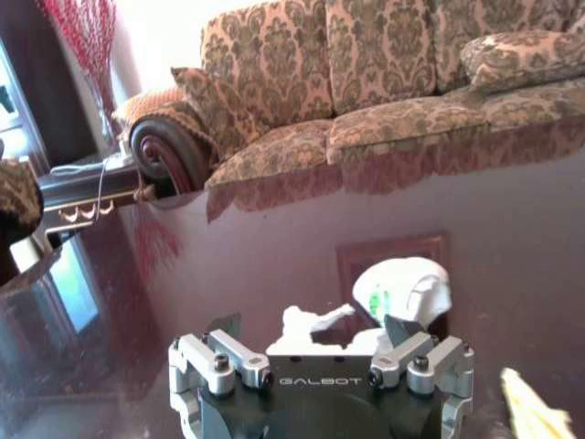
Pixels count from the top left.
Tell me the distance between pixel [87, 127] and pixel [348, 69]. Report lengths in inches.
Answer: About 79.4 inches.
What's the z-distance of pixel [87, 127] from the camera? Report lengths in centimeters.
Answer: Approximately 226.5 centimeters.
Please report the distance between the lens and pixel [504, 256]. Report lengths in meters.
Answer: Estimated at 0.356 meters.
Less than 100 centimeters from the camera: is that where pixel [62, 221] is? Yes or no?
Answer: no
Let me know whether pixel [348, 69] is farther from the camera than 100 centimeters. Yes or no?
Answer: yes
